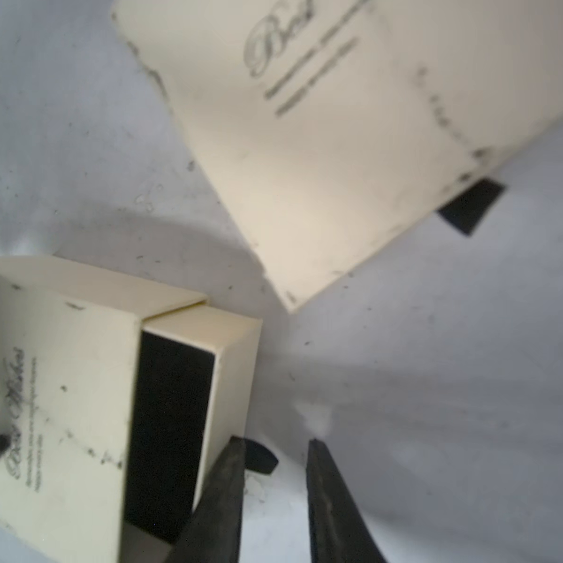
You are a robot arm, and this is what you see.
Should the arm shift up or down, in the image from its camera, to be aimed at the cream jewelry box seen at (41, 351)?
Answer:
Up
The cream jewelry box seen at (41, 351) is how far from the camera?
Answer:
9.1 cm
Sideways distance, fingertips to the cream jewelry box seen at (41, 351)?
Answer:
6.8 cm to the left
